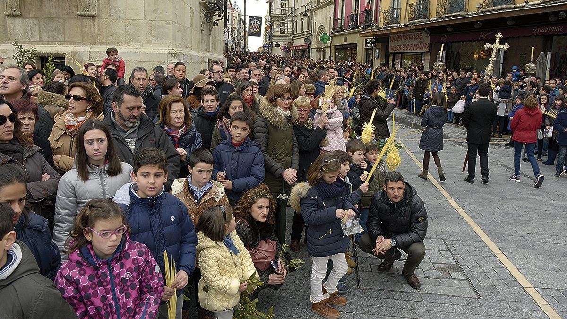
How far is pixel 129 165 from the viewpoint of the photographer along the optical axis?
3.37 meters

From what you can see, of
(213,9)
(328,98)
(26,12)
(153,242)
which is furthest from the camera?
(213,9)

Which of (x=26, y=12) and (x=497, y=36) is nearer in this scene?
(x=26, y=12)

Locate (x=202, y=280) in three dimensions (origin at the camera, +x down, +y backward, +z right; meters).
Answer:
(1.04, -3.44, -0.70)

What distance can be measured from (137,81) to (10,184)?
4.11 m

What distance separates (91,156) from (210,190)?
1134 millimetres

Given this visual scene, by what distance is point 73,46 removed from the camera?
10078 mm

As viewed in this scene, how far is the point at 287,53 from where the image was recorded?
69.8 metres

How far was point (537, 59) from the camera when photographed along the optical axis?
15.5 meters

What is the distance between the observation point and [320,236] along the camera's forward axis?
13.4 feet

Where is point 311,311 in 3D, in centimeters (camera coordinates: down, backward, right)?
(156, -410, 28)

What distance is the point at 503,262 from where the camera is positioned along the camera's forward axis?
17.4 feet

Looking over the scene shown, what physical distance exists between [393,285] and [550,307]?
165 centimetres

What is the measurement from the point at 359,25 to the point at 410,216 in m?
35.9

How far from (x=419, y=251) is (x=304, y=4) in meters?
66.5

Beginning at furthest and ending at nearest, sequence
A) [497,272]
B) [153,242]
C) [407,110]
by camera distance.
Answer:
1. [407,110]
2. [497,272]
3. [153,242]

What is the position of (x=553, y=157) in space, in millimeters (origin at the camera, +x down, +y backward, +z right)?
(-62, -10562, 7127)

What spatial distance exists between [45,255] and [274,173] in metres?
2.86

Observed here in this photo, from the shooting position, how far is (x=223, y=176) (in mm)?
4352

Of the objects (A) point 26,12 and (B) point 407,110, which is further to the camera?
(B) point 407,110

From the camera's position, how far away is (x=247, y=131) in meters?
4.45

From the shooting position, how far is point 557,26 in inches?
677

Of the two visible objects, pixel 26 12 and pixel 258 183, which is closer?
pixel 258 183
